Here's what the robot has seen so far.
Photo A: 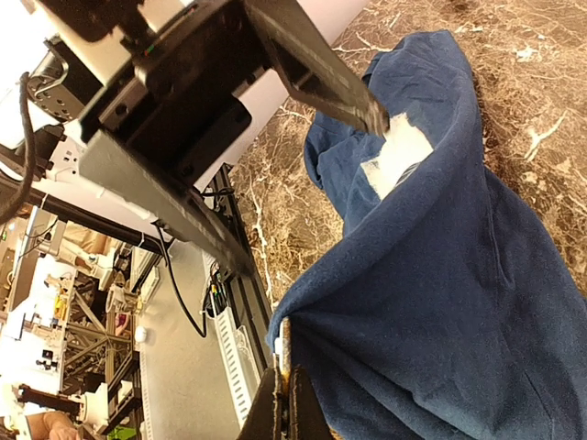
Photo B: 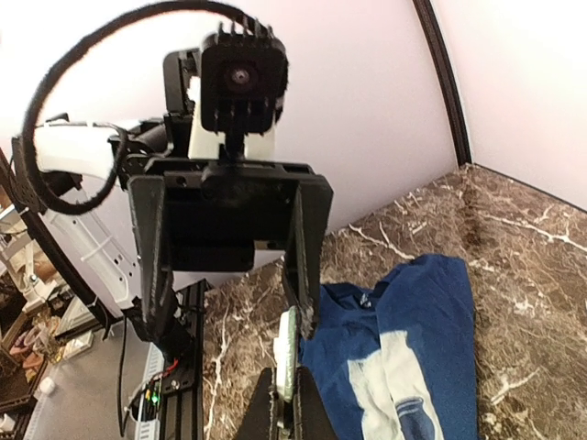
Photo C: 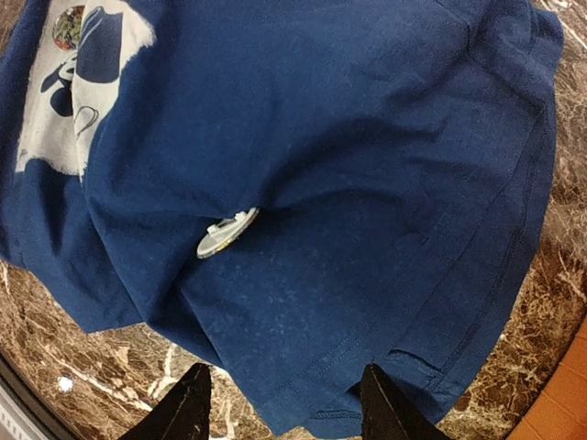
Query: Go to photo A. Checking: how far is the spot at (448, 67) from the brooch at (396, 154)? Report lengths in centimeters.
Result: 12.6
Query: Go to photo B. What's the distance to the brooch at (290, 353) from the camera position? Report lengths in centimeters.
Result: 8.2
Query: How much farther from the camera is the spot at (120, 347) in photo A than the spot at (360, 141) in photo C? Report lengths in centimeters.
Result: 274.1
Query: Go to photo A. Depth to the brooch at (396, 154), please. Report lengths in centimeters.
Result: 30.0
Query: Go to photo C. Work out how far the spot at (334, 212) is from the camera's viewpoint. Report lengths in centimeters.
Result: 17.3
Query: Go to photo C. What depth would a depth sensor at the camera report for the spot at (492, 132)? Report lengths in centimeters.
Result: 17.6
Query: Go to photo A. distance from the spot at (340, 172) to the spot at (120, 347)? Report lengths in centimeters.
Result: 345.2
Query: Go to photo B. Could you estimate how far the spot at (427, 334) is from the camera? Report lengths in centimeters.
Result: 32.0
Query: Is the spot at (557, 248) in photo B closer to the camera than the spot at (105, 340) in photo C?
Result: no
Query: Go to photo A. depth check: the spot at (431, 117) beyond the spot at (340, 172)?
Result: no
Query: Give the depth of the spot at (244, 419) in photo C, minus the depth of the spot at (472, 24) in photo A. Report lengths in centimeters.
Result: -12.4
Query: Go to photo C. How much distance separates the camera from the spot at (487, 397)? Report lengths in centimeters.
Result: 17.6
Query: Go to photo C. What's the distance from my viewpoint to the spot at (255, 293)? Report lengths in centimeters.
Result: 17.5
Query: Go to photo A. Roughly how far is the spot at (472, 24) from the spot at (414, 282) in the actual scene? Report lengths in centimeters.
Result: 38.4
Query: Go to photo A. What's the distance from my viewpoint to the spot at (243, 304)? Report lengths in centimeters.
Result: 47.0
